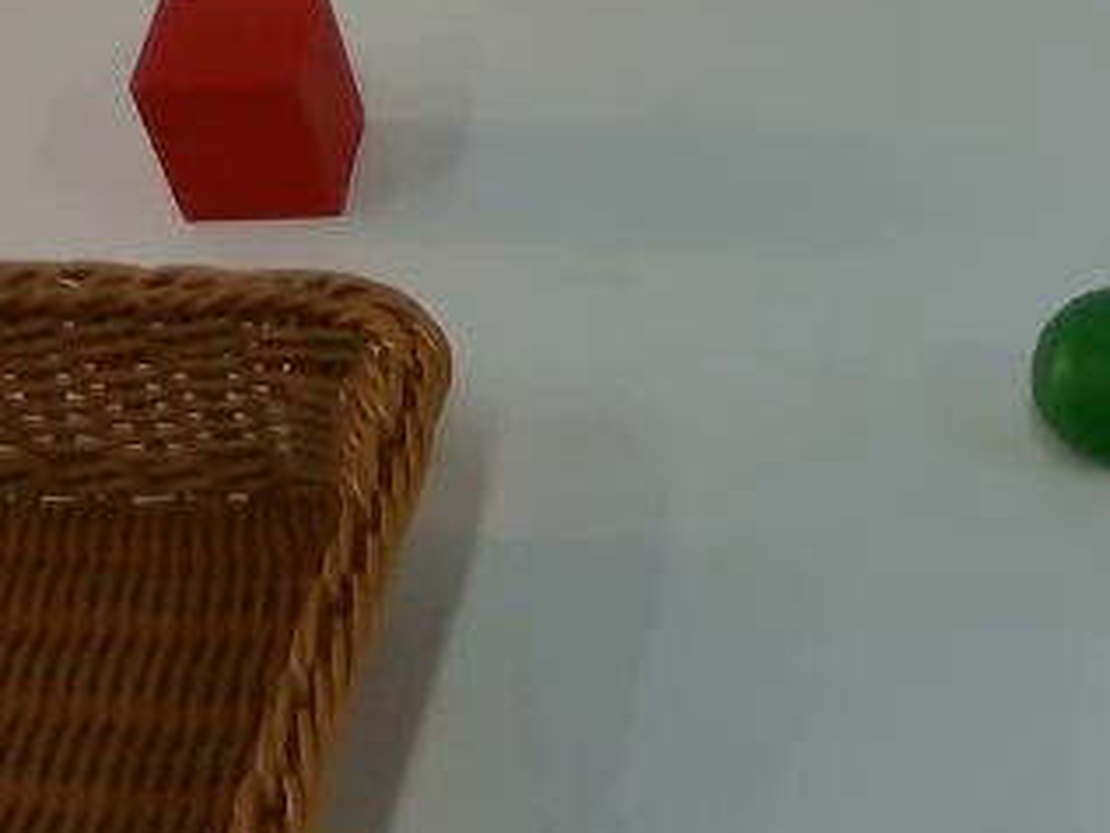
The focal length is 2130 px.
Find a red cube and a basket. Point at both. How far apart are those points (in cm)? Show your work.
Red cube: at (239, 85), depth ≈ 59.3 cm
Basket: at (47, 530), depth ≈ 53.3 cm
Offset across the image ≈ 13.0 cm
Depth offset = 59.3 - 53.3 = 6.0 cm
Straight-line distance = √(offset across the image² + depth offset²) = √(13.0² + 6.0²) = 14.3 cm
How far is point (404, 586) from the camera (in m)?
0.531
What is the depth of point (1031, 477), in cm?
53.9
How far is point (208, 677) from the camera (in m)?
0.498
